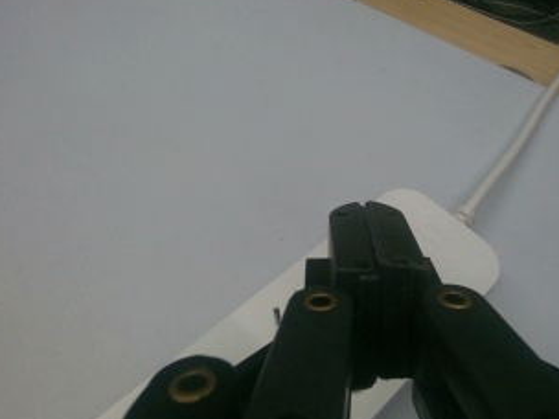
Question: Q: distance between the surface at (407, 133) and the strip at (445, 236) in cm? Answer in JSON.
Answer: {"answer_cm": 10.1}

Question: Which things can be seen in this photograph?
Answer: A black gripper, a white power strip, a white cable, and a pale surface with a wood-coloured edge.

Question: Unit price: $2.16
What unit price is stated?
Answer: $2.16

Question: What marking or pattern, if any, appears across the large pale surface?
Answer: None; it appears plain.

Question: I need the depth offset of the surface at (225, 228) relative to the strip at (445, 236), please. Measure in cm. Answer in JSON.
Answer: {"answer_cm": 4.8}

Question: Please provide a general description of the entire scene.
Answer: A black mechanical gripper extends over a white power strip with an attached white cable. The strip rests on a plain, pale bluish-grey surface. A wood-coloured edge and a dark area are visible in the upper right corner.

